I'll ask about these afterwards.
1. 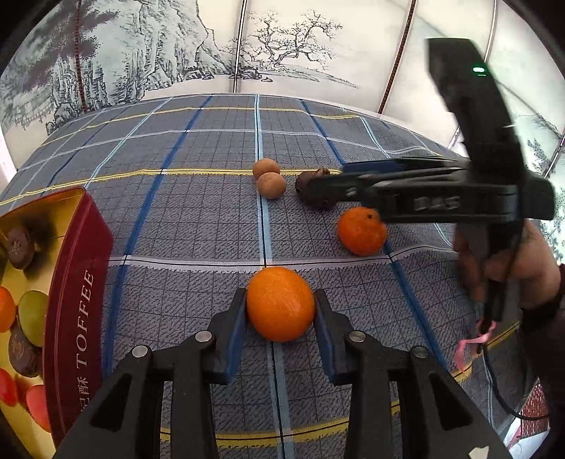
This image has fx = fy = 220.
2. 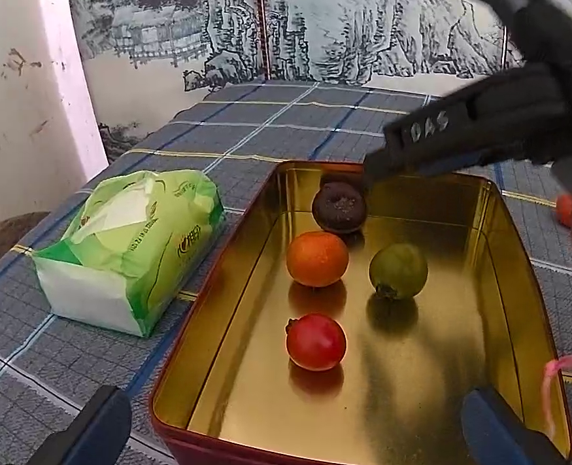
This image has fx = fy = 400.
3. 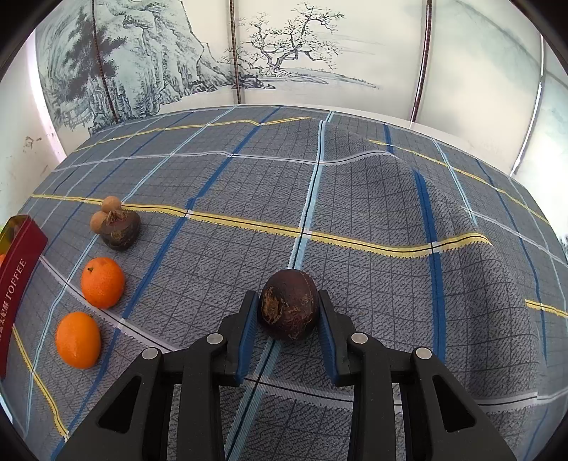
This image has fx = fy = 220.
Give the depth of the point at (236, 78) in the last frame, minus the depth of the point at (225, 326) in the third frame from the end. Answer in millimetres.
391
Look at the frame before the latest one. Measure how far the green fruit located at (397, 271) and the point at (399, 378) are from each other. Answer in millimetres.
64
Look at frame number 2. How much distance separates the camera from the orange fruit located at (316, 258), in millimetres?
246
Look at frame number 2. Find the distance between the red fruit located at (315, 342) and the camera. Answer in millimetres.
196
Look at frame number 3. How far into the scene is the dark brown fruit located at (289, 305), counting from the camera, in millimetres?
97
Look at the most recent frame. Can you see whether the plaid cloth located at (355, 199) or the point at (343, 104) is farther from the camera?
point at (343, 104)
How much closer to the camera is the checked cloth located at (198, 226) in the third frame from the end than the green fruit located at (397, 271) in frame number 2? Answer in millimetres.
75
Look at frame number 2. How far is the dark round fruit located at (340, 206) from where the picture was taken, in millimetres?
302
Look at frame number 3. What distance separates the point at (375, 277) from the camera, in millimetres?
135
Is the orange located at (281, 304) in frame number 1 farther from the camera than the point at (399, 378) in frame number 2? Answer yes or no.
No
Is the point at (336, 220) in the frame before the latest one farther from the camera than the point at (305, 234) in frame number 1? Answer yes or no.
Yes
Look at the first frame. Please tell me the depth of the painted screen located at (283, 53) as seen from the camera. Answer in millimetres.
446
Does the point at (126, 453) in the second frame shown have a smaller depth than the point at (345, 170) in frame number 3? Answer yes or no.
Yes
